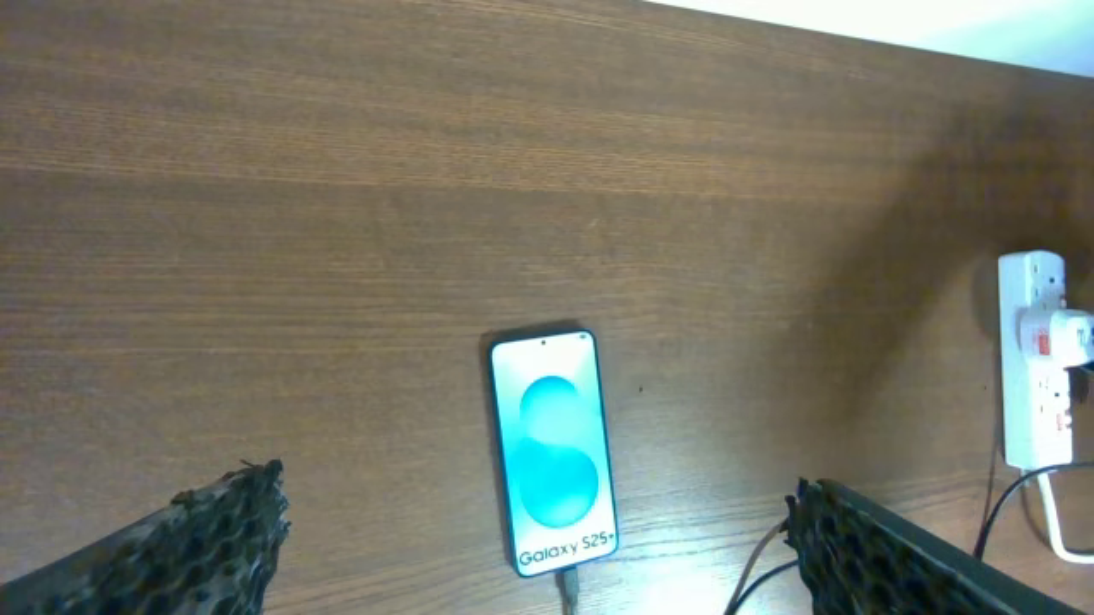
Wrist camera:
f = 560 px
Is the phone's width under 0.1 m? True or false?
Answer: True
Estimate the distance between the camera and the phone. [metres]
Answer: 0.372 m
